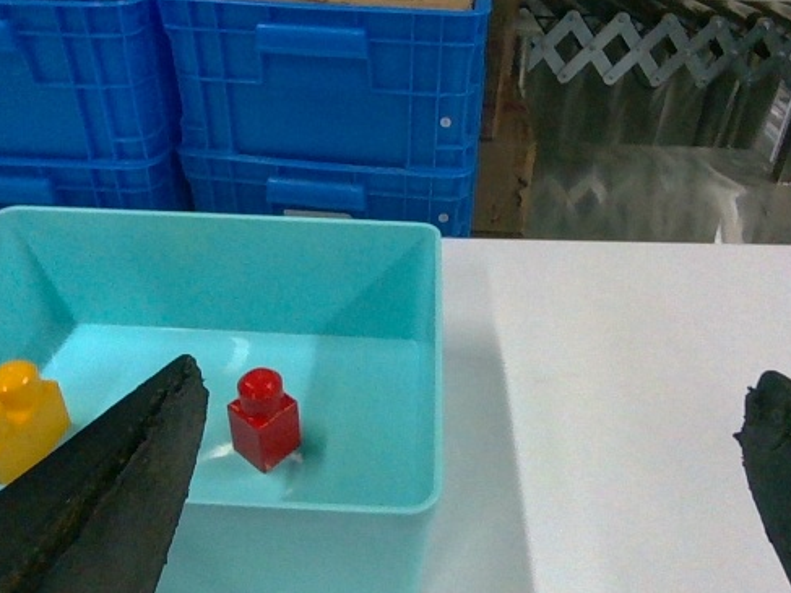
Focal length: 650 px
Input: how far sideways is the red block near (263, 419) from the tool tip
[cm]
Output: 9.4 cm to the left
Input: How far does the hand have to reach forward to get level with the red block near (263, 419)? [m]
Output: 0.197 m
